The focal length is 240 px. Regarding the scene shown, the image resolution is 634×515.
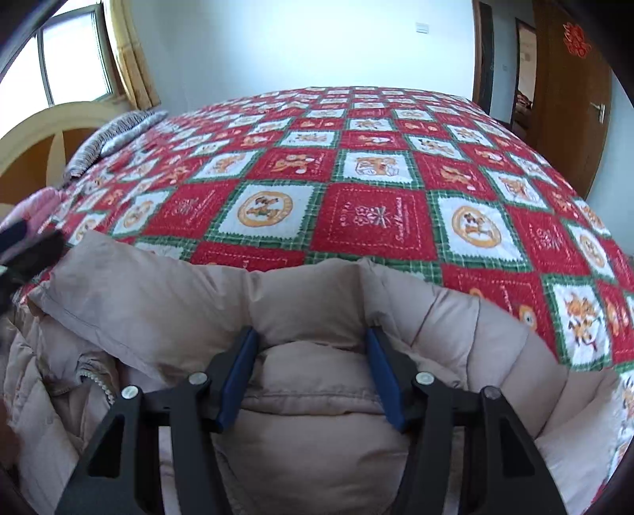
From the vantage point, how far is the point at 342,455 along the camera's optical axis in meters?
0.07

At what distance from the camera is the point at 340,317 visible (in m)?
0.11

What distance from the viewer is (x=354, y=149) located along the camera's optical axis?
28.9 cm

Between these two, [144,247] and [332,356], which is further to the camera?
[144,247]

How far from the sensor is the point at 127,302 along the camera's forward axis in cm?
9.9

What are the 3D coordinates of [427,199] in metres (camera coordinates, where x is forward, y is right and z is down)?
(0.205, 0.113, -0.069)

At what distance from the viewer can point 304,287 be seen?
0.381 feet

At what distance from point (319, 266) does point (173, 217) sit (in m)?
0.20

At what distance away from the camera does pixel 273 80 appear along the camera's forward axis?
4.813ft

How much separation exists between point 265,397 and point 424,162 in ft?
0.97

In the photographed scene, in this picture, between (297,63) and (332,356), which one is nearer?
(332,356)

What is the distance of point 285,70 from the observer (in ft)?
4.57

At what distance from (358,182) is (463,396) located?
0.713ft

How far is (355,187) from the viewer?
225mm

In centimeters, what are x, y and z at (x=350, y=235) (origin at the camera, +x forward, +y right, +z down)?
(18.3, 3.1, -2.7)

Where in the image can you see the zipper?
(106,391)

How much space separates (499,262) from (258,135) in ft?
1.35

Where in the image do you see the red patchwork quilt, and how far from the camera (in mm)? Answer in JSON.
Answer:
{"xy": [373, 222], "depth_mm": 190}

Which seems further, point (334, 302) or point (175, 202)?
point (175, 202)
